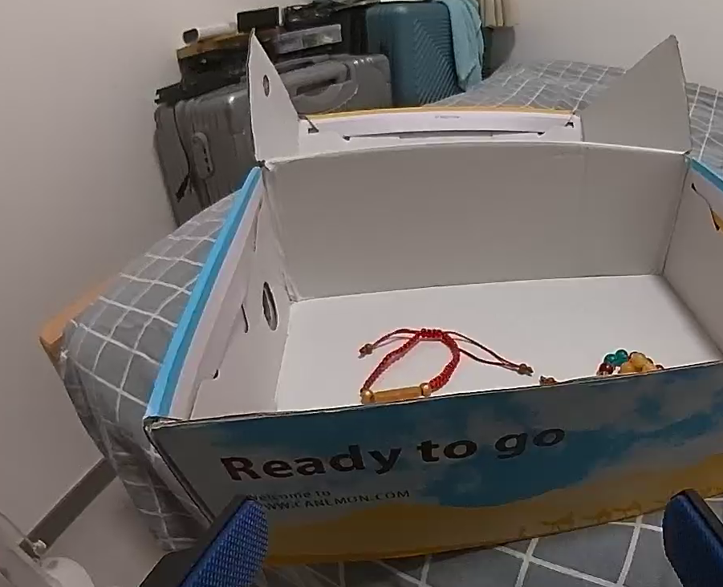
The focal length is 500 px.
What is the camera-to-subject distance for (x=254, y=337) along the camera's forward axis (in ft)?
0.961

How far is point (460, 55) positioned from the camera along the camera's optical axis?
1.138 m

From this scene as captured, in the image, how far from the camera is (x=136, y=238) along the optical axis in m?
0.936

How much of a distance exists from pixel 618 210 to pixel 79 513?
1154 mm

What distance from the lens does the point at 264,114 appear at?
1.263ft

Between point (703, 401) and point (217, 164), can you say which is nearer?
point (703, 401)

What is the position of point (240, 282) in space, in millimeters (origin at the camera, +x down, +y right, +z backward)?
(-7, -67, -266)

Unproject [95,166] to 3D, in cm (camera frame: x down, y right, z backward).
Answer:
(-25.4, -51.5, -82.4)

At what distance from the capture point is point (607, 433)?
0.535 feet

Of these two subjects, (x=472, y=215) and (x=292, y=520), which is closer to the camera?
(x=292, y=520)

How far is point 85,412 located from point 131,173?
1.889 ft

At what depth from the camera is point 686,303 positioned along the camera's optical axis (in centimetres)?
34.5

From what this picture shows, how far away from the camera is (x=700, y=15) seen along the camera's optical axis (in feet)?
2.959

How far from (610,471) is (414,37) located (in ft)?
3.483

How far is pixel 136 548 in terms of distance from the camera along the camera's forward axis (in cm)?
82.3

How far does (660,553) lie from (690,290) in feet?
0.786

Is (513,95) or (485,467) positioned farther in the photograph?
(513,95)

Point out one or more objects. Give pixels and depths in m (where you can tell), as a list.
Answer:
- beaded bracelet (627, 362)
- open shoebox (468, 472): 0.174 m
- red cord bracelet (423, 365)
